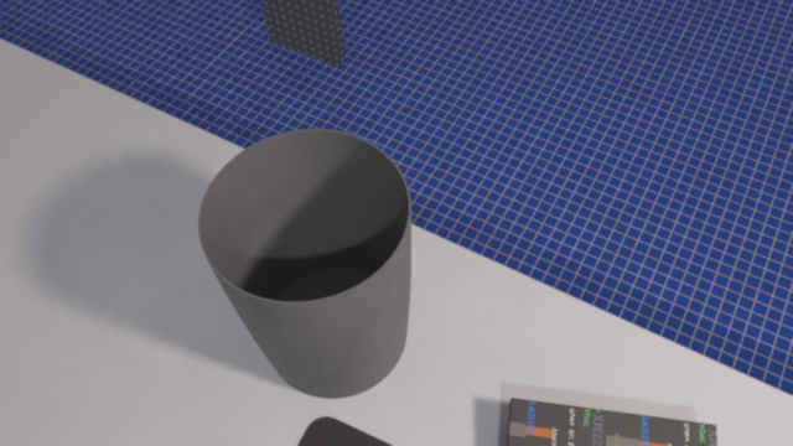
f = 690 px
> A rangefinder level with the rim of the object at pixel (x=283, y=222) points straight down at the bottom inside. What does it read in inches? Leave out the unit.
6.4
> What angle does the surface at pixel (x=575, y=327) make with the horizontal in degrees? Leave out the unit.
0
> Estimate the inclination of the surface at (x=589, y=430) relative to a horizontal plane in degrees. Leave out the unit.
8
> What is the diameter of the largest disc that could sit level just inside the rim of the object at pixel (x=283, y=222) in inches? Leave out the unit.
4.9
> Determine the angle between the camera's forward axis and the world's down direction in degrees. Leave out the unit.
34
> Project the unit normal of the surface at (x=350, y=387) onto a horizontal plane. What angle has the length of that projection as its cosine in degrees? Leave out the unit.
4
